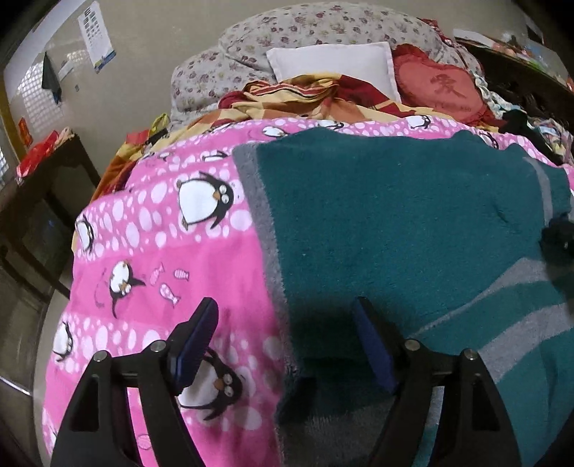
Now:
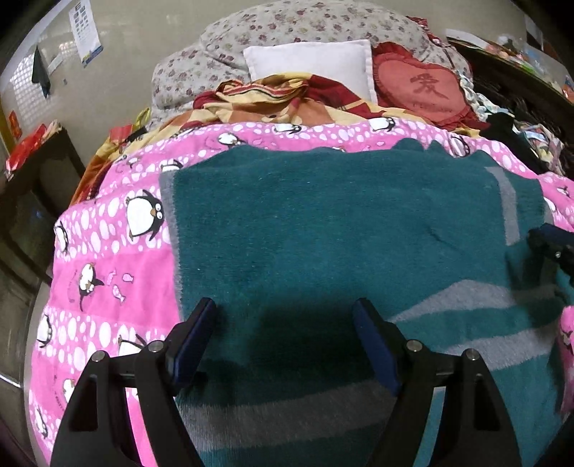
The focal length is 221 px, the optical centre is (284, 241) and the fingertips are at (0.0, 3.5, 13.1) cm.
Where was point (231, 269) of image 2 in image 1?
[340, 253]
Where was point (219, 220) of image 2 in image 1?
[317, 199]
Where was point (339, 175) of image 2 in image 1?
[421, 159]
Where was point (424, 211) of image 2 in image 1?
[492, 194]
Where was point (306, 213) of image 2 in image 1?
[401, 195]
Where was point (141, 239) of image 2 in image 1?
[200, 227]
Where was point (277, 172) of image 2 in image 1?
[365, 153]
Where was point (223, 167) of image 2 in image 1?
[305, 145]
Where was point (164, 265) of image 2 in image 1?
[235, 256]
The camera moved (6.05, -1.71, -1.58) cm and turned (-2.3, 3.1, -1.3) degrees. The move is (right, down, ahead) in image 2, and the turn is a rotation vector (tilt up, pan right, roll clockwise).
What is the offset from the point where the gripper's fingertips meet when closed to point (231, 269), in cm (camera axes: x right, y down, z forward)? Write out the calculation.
Same point in image 1: (340, 253)
Lens distortion: small
Without the rotation = (340, 253) rotated by (2.3, -3.1, 1.3) degrees = (327, 245)
Shift in x = 327 − 231 = 96 px
Pixels from centre = 327 − 284 = 43 px
Depth = (focal length × move right − pixels from centre × move ahead) / shift = (221 × 6.05 − 43 × (-1.58)) / 96 = (1337.05 − (-67.94)) / 96 = 1404.99 / 96 = 14.6 cm
Right of the camera = (x − centre x) × depth / focal length = (231 − 284) × 14.6 / 221 = -3.5 cm
Down from the camera = (y − centre y) × depth / focal length = (269 − 241) × 14.6 / 221 = 1.8 cm
From the fingertips = (right, down, depth) − fingertips = (-3.5, 1.8, 14.6) − (0.0, 3.5, 13.1) = (-3.5, -1.7, 1.5) cm
Between the fingers? no
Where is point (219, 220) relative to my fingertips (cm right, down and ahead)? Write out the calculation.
Same point in image 1: (317, 199)
Lens distortion: small
Without the rotation = (317, 199) rotated by (2.3, -3.1, 1.3) degrees = (306, 191)
Shift in x = 306 − 219 = 87 px
Pixels from centre = 306 − 284 = 22 px
Depth = (focal length × move right − pixels from centre × move ahead) / shift = (221 × 6.05 − 22 × (-1.58)) / 87 = (1337.05 − (-34.76)) / 87 = 1371.81 / 87 = 15.8 cm
Right of the camera ≈ -4.8 cm
Down from the camera ≈ -1.5 cm
From the fingertips = (right, down, depth) − fingertips = (-4.8, -1.5, 15.8) − (0.0, 3.5, 13.1) = (-4.8, -5.0, 2.7) cm
Between the fingers? no
